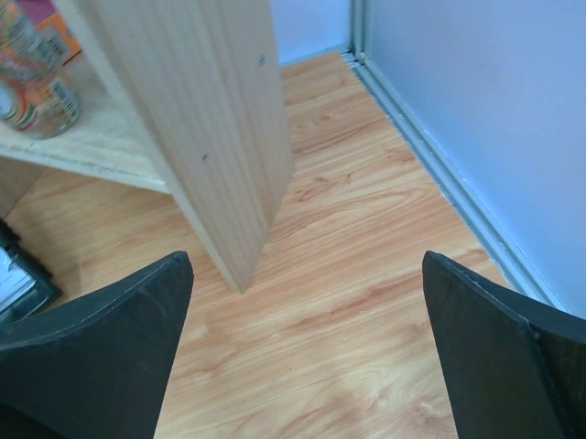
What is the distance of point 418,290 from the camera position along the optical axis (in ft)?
1.487

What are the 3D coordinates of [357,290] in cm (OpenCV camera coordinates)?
(7.6, 8.3, 46.2)

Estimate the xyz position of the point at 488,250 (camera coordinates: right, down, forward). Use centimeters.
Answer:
(25.0, 3.9, 49.2)

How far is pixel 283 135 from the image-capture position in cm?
48.8

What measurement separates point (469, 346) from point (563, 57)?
351 millimetres

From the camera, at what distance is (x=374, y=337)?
1.413ft

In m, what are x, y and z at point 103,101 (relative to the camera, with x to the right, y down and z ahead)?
(-0.173, -0.108, 0.362)

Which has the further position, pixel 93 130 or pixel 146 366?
pixel 93 130

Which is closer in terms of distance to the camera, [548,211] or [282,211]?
[548,211]

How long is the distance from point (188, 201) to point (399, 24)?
0.454 metres

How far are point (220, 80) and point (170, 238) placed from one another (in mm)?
276

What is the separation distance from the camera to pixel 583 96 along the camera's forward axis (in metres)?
0.332

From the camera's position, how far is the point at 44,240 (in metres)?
0.551

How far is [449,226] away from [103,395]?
0.472m

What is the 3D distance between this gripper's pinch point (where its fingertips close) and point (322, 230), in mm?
365

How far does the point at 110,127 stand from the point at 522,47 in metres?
0.396

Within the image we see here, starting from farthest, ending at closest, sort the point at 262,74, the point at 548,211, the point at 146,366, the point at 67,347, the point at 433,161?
the point at 433,161 → the point at 548,211 → the point at 262,74 → the point at 146,366 → the point at 67,347

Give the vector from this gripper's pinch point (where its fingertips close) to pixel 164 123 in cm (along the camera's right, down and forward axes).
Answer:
(-8.3, -8.0, 10.9)

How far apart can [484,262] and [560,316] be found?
416 mm

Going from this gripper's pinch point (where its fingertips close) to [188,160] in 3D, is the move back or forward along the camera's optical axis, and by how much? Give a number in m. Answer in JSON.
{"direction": "forward", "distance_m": 0.147}

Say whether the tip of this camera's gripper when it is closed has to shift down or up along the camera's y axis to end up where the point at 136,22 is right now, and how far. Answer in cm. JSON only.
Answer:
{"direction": "up", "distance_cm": 12.5}

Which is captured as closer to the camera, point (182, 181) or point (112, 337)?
point (112, 337)

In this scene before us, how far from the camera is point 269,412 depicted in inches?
15.82

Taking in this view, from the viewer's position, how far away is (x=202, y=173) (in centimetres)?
32.0

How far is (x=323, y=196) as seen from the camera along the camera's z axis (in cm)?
53.9

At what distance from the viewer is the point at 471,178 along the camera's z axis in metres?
0.539

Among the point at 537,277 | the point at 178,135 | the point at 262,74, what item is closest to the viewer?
the point at 178,135
